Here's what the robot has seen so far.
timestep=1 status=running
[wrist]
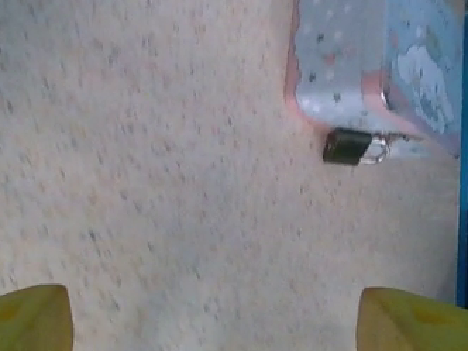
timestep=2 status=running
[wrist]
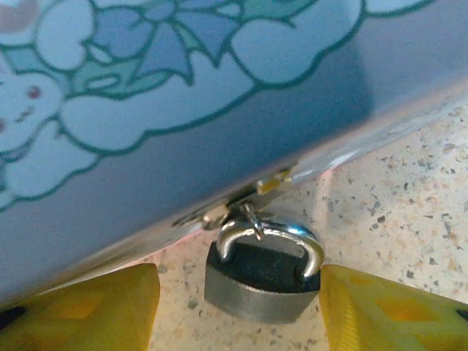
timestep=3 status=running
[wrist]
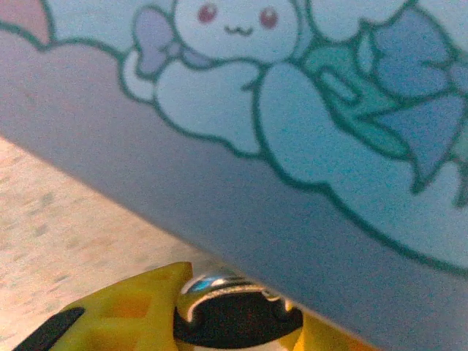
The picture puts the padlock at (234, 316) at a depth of 7.1 cm.
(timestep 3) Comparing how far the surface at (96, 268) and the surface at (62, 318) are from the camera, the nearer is the surface at (62, 318).
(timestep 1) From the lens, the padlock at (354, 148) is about 43.0 cm away.
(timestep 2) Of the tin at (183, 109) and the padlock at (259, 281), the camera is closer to the tin.
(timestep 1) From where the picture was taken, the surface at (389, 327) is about 8.1 cm away.
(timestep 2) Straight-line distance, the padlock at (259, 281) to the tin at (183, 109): 5.3 cm.
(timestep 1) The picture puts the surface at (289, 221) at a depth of 40.3 cm.
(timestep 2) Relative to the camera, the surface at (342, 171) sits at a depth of 10.2 cm.
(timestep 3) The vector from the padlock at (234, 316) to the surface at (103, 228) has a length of 6.0 cm.
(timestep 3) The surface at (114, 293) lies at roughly 7.2 cm from the camera.
